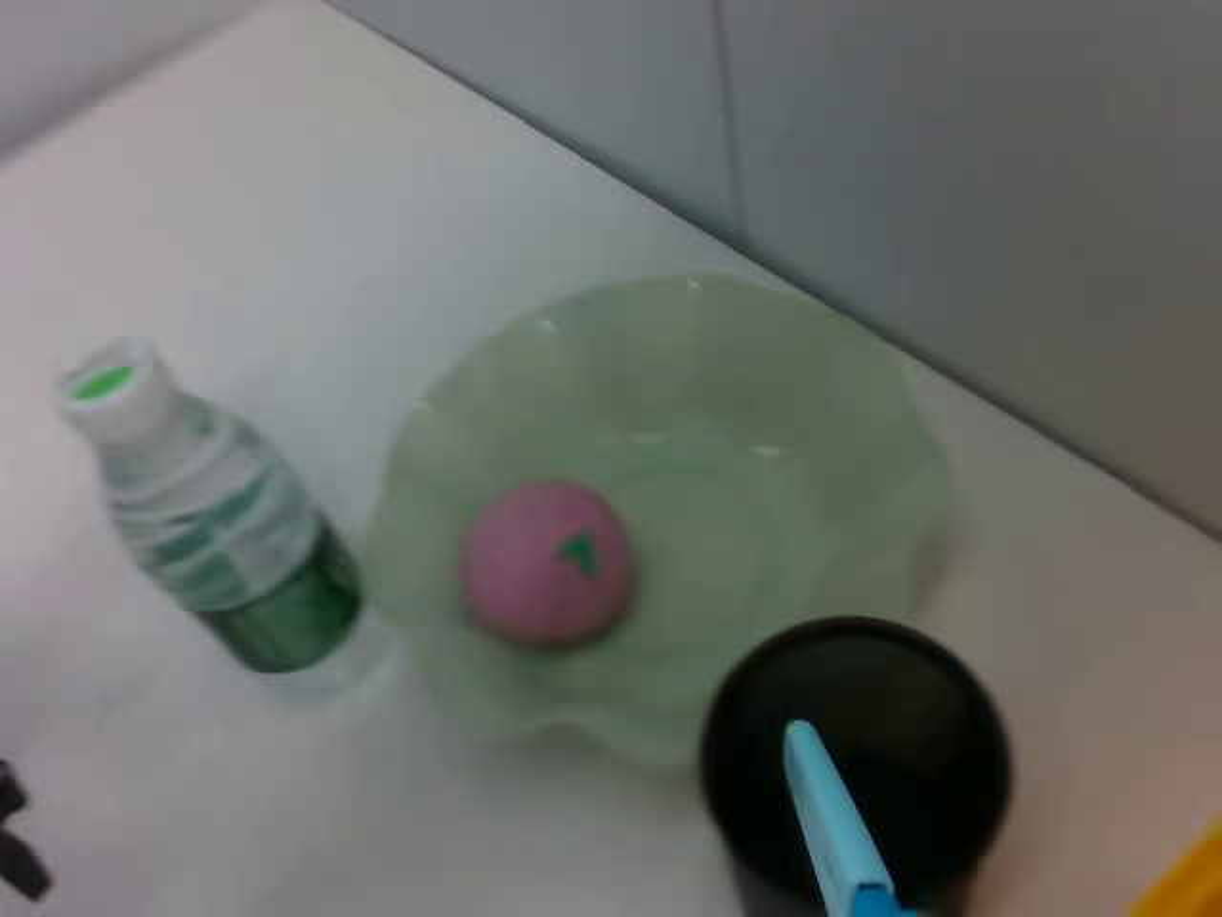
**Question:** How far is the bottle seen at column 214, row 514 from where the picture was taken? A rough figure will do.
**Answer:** Somewhere near 38cm.

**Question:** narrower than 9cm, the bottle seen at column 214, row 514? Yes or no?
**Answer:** yes

